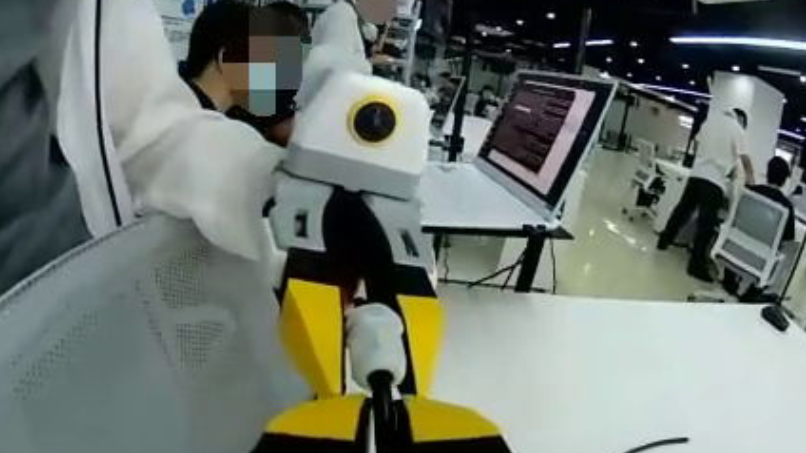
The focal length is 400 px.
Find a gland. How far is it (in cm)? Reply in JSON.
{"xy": [375, 330], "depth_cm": 14.1}
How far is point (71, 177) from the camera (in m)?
0.210
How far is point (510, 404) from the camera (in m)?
0.424
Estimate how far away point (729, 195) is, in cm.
251.9
